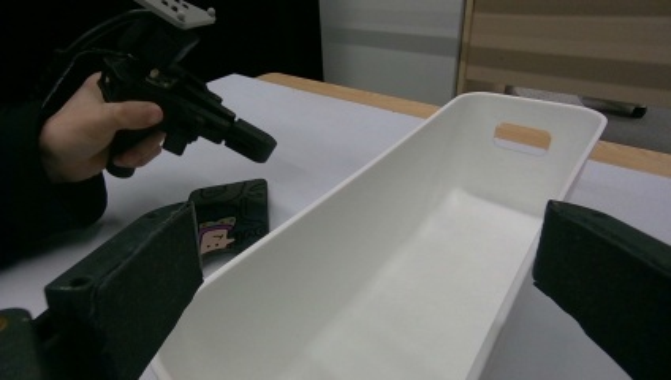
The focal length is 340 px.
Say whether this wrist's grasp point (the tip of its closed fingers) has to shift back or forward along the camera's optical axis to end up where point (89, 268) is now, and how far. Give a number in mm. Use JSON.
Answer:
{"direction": "back", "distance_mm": 51}

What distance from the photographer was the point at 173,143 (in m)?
0.268

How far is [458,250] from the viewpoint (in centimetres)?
25.9

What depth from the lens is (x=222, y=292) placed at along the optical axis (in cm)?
13.9

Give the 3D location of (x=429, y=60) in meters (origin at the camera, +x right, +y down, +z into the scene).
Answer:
(0.420, -0.572, 1.504)

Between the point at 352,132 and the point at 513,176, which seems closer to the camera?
the point at 513,176

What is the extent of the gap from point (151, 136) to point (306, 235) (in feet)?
0.599

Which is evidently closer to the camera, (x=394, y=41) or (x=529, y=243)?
(x=529, y=243)

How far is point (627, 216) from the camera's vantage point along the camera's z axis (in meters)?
0.276

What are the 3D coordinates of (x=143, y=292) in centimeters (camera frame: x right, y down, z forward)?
(-3.8, 2.0, 6.8)

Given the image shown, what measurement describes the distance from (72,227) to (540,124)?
38.7 cm

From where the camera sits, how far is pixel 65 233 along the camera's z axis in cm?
31.9

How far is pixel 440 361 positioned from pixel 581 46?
1357 mm

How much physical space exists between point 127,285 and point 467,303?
0.208 m

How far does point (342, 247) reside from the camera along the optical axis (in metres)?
0.200

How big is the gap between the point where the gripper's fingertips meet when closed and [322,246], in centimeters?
7.6

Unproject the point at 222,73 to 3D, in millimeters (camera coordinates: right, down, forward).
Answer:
(-440, -462, 1348)

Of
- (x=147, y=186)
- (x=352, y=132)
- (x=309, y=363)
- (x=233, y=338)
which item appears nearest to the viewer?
(x=233, y=338)

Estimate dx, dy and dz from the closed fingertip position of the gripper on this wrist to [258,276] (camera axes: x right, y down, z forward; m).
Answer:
(-0.043, 0.030, 0.040)

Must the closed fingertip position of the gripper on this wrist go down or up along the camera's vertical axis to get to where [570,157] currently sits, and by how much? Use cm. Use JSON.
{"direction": "up", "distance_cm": 3.2}

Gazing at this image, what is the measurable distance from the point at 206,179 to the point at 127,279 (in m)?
0.336

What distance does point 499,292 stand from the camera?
226 mm

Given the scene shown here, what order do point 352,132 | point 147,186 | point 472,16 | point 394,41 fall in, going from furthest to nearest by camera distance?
1. point 394,41
2. point 472,16
3. point 352,132
4. point 147,186

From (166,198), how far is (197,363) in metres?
0.255

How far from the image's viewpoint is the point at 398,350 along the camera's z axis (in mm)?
198

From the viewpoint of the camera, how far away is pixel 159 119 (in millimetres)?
248

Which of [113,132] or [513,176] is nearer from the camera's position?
[113,132]
